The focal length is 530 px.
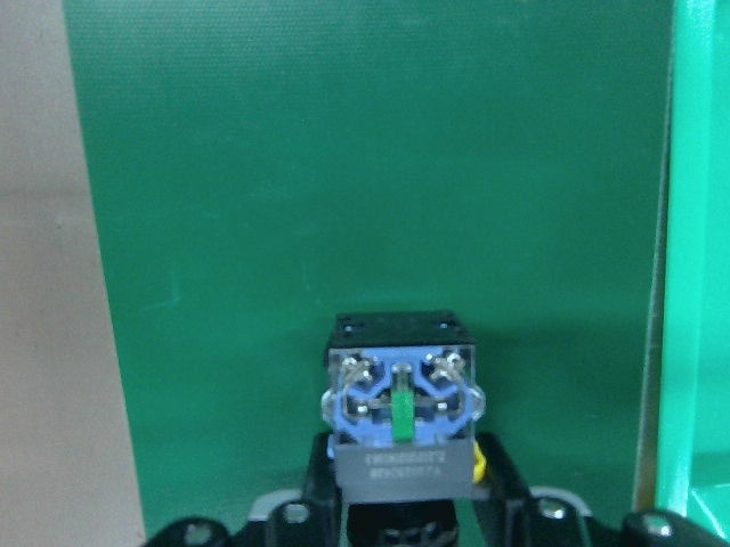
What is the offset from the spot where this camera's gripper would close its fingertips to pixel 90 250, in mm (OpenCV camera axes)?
(-119, -68, 44)

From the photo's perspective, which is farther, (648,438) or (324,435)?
(648,438)

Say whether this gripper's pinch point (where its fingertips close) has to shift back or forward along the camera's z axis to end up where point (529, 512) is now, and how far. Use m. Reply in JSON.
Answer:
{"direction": "back", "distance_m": 0.048}

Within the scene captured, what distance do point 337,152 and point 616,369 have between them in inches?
3.76

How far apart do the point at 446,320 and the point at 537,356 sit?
0.090 ft

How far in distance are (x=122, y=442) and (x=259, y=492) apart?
9.6 cm

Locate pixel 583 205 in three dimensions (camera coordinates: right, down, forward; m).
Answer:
(0.058, -0.018, 0.144)

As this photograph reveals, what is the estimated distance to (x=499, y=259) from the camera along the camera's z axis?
0.476 ft

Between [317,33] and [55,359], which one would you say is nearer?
[317,33]

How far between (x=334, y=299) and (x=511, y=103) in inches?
2.81

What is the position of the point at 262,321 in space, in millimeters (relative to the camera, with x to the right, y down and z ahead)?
(-30, 14, 146)

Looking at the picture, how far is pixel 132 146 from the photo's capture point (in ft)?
0.439

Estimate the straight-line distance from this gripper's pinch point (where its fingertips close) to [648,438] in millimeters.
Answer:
121

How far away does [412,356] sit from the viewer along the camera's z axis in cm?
14.2

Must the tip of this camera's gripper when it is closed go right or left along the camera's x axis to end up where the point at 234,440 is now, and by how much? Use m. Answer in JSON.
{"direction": "left", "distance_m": 0.051}

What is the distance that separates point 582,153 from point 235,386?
0.380 feet

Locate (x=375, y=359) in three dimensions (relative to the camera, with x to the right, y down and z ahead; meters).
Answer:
(0.001, 0.024, 0.142)

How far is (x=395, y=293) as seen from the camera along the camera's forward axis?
15.8 centimetres

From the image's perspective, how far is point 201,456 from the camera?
155 millimetres

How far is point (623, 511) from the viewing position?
0.159 m

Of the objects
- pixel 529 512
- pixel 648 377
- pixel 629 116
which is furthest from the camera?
pixel 648 377

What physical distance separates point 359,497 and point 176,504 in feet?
0.191

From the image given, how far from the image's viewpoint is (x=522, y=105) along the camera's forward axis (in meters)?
0.138

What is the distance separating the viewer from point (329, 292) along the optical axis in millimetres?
149

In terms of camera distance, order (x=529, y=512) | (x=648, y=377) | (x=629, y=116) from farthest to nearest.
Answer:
(x=648, y=377) → (x=629, y=116) → (x=529, y=512)

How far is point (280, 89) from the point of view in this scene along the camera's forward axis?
13.3cm
